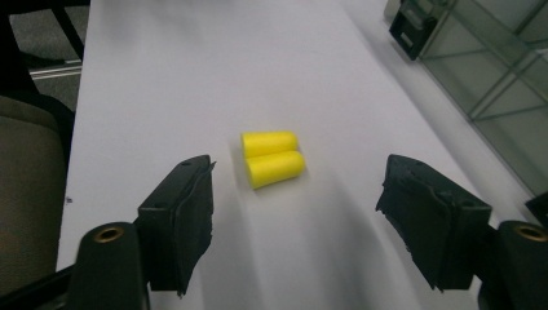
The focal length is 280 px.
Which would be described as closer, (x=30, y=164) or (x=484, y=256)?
(x=484, y=256)

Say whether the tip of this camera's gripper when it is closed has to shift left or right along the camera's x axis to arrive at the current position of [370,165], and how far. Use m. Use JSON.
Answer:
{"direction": "right", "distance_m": 0.035}

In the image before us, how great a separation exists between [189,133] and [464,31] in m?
0.14

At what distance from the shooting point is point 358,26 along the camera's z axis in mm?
186

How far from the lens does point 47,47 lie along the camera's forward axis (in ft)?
4.17

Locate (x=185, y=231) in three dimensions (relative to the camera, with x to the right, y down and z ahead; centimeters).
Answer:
(-2.1, 1.9, 6.8)

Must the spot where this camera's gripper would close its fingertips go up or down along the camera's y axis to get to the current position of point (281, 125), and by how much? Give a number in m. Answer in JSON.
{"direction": "up", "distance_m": 0.021}

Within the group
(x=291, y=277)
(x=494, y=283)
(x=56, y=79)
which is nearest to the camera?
(x=494, y=283)

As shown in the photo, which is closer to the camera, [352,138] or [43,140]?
[352,138]

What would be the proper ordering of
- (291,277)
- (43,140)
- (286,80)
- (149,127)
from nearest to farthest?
(291,277), (149,127), (286,80), (43,140)

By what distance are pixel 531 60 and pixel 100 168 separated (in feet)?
0.59

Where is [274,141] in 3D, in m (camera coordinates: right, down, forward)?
(0.000, -0.006, 0.118)

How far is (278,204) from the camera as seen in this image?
115mm

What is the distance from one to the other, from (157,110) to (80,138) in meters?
0.04

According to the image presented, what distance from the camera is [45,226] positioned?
15.1 centimetres

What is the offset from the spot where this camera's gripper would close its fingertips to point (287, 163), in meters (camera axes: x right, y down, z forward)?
(-0.003, -0.003, 0.003)

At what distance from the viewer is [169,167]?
4.81 inches

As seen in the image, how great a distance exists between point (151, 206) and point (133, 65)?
0.12m

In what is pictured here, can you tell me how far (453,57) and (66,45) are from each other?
1613mm

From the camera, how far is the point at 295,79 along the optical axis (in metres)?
0.15

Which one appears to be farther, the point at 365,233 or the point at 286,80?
the point at 286,80

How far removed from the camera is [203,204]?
3.15 inches

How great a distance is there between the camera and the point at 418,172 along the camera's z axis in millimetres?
79

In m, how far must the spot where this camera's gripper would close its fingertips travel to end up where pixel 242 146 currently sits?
0.03

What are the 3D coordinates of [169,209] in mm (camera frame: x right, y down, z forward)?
(-23, 12, 61)

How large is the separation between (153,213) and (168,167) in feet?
0.21

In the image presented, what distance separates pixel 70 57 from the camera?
1.24 meters
